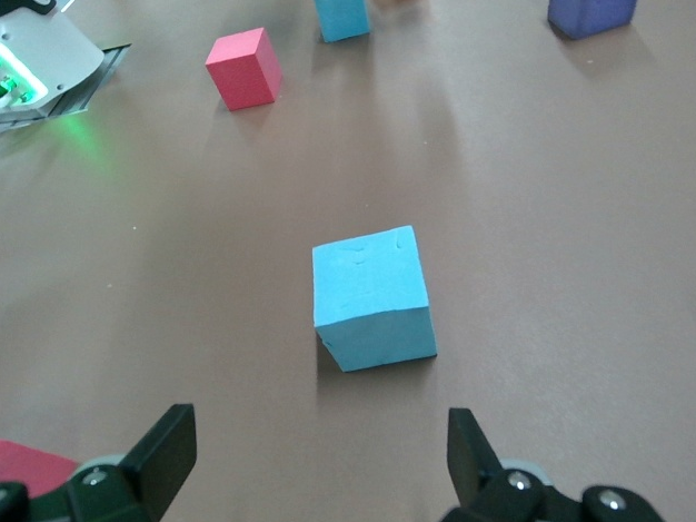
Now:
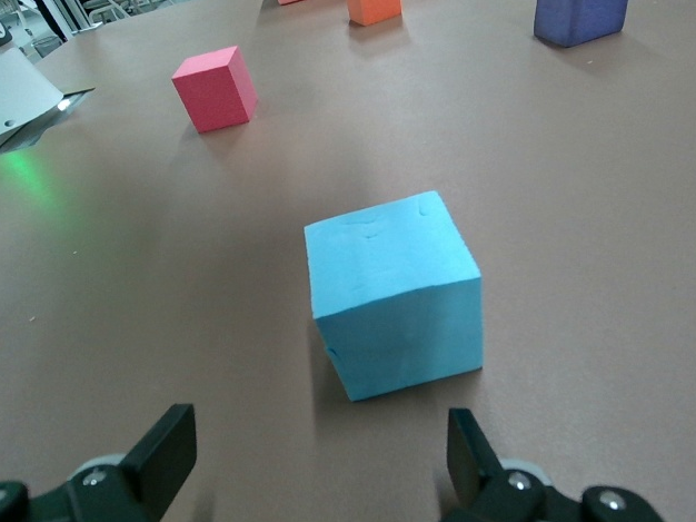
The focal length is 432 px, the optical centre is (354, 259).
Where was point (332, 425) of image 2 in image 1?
[329, 388]
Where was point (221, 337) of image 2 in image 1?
[253, 314]
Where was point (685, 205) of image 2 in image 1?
[622, 230]
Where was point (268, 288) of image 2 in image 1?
[288, 276]
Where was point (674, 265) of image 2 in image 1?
[596, 285]
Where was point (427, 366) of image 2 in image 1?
[396, 354]
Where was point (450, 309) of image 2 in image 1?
[409, 323]
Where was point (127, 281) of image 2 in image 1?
[179, 258]
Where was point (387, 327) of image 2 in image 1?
[365, 332]
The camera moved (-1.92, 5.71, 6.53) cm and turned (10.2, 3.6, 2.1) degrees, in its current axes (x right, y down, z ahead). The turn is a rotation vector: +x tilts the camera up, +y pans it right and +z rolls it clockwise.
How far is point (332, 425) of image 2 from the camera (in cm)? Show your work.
In image 1: (329, 388)
Lens distortion: small
Without the rotation = (329, 388) rotated by (-10.2, -3.6, -2.1) degrees = (305, 480)
Parallax in y = 480 - 425 = 55 px
Pixels from centre = 480 - 259 = 221 px
Depth = (focal length × move down - pixels from centre × move ahead) / parallax = (432 × 5.71 - 221 × 6.53) / 55 = (2466.72 - 1443.13) / 55 = 1023.59 / 55 = 18.6 cm
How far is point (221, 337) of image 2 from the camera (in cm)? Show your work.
In image 1: (253, 314)
Lens distortion: small
Without the rotation = (253, 314) rotated by (-10.2, -3.6, -2.1) degrees = (223, 401)
Parallax in y = 401 - 337 = 64 px
Pixels from centre = 401 - 259 = 142 px
Depth = (focal length × move down - pixels from centre × move ahead) / parallax = (432 × 5.71 - 142 × 6.53) / 64 = (2466.72 - 927.26) / 64 = 1539.46 / 64 = 24.1 cm
